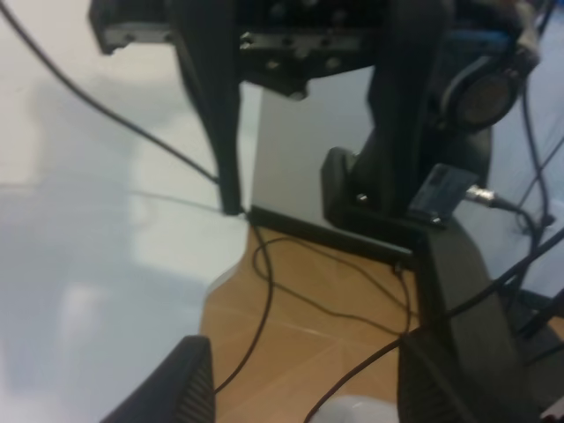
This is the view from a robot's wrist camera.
Q: Which one is more in the foreground, pixel (383, 305) or pixel (57, 303)?
A) pixel (383, 305)
B) pixel (57, 303)
A: B) pixel (57, 303)
Q: Are the camera and pixel (256, 334) separated by more than 60 centimetres?
A) Yes
B) No
A: A) Yes
Q: depth from camera for pixel (122, 272)
A) 13.7 centimetres
B) 55.0 centimetres
C) 34.7 centimetres
D) 21.8 centimetres
A: C) 34.7 centimetres
